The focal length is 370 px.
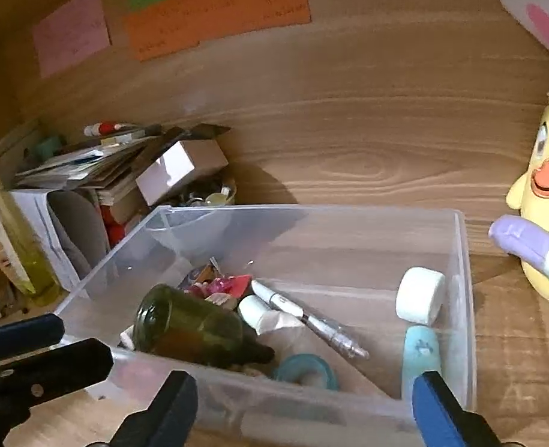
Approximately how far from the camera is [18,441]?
21.5 centimetres

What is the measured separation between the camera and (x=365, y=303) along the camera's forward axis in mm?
279

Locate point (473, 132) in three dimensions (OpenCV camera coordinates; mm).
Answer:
(182, -92, 305)

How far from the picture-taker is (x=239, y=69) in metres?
0.36

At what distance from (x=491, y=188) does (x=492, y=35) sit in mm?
153

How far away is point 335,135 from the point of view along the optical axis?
360 millimetres

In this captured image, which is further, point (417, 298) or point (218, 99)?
point (218, 99)

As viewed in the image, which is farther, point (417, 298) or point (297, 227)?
point (297, 227)

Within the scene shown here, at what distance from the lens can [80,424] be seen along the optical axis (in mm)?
226

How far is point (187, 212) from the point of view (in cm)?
32.0

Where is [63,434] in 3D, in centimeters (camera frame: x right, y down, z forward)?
(-16.9, 15.3, 21.8)

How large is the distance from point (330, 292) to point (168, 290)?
0.480ft

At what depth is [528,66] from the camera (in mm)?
252

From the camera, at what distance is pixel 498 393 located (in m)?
0.18

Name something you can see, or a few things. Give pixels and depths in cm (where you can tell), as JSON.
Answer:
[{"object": "teal tape roll", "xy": [308, 371], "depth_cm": 20.7}, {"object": "clear plastic bin", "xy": [462, 307]}, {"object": "white tape roll", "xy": [420, 296], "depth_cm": 22.9}, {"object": "dark green glass bottle", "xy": [189, 328]}]

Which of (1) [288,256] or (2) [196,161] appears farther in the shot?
(2) [196,161]

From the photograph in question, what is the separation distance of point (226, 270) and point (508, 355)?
25.0 cm

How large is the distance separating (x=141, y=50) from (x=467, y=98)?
0.35m
